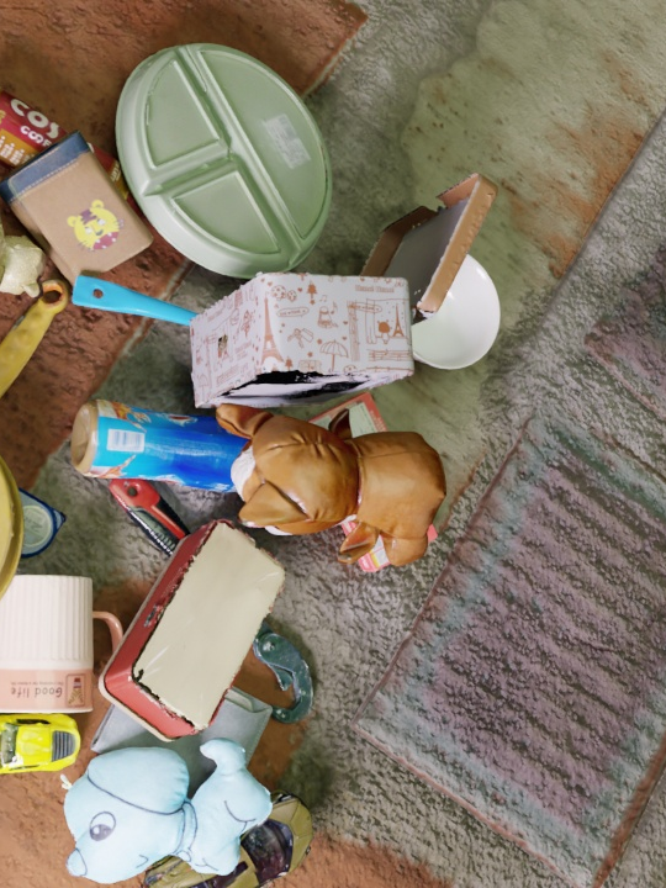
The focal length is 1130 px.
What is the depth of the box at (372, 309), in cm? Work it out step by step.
Edges: (191, 341), (493, 200)
Physical span: about 27.7 cm
Span in the image = sqrt((493 - 191)^2 + (341 - 200)^2) = 333 px
Depth = focal length * physical span / span in the image = 1130 * 27.7 / 333 = 94.0 cm
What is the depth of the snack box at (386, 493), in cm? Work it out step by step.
Edges: (362, 391), (403, 565)
Physical span: about 16.6 cm
Span in the image = sqrt((403 - 362)^2 + (565 - 391)^2) = 179 px
Depth = focal length * physical span / span in the image = 1130 * 16.6 / 179 = 104.8 cm
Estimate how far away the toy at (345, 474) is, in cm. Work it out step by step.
Edges: (220, 425), (441, 460)
Physical span: about 18.9 cm
Span in the image = sqrt((441 - 220)^2 + (460 - 425)^2) = 224 px
Depth = focal length * physical span / span in the image = 1130 * 18.9 / 224 = 95.3 cm
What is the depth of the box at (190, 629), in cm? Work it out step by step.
Edges: (249, 537), (141, 725)
Physical span: about 17.6 cm
Span in the image = sqrt((249 - 141)^2 + (725 - 537)^2) = 217 px
Depth = focal length * physical span / span in the image = 1130 * 17.6 / 217 = 91.6 cm
